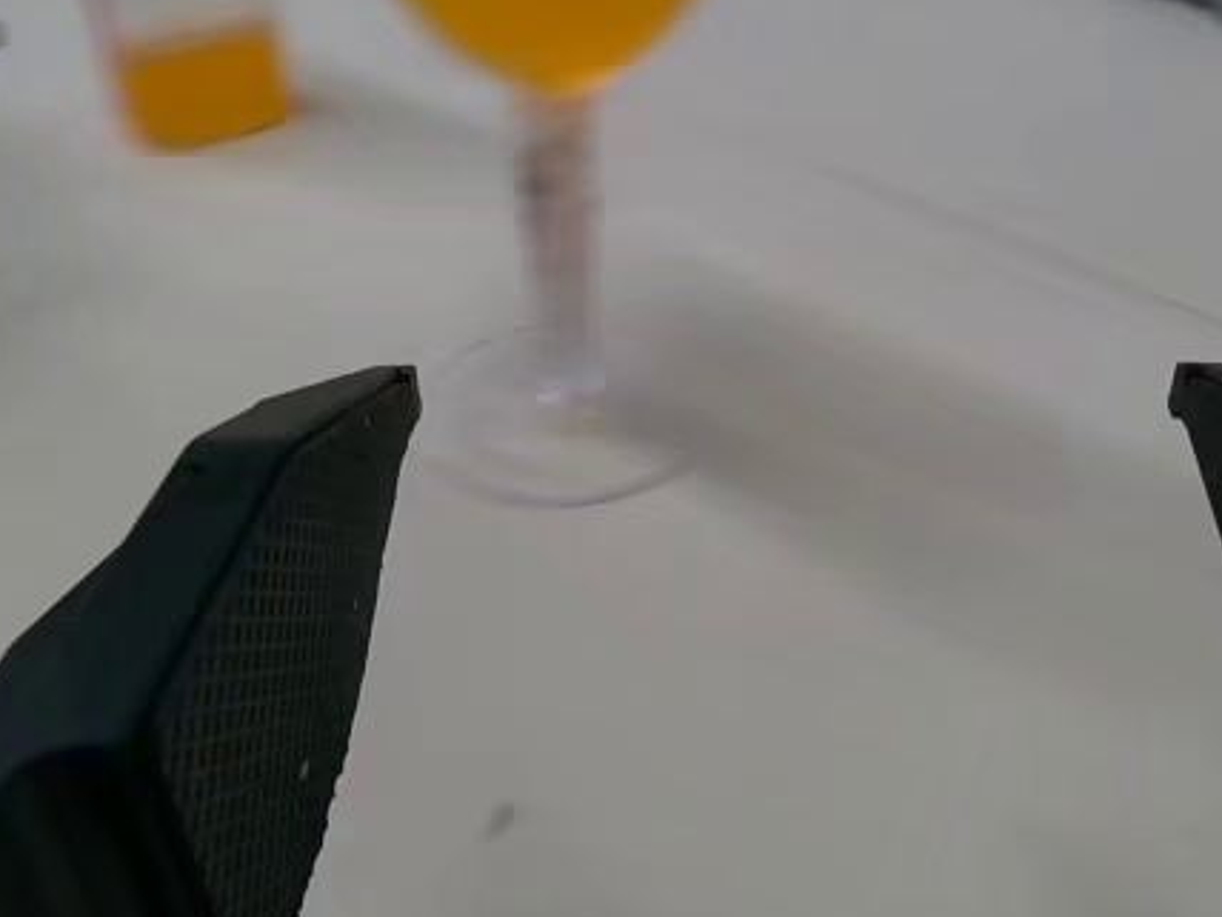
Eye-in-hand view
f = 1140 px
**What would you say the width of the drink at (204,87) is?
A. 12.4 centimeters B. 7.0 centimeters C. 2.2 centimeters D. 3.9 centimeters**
D. 3.9 centimeters

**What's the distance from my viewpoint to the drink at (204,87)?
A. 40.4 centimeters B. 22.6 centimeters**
A. 40.4 centimeters

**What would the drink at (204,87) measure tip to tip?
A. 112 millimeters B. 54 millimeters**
B. 54 millimeters

